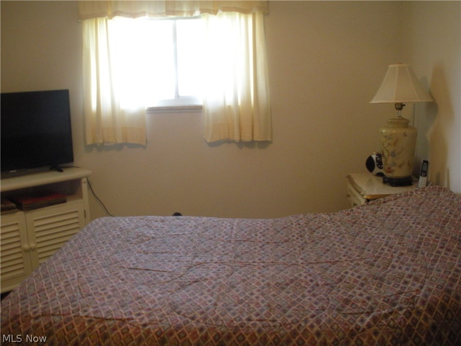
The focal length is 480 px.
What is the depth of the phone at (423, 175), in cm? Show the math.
Opposite edges: (425, 159), (422, 188)
Actual size parallel to the image plane ≈ 16.6 cm
Size in pixels = √((425 - 422)² + (188 - 159)²) = 29 px
Distance from the camera = focal length × actual size / size in pixels = 480 × 16.6 / 29 = 274.8 cm
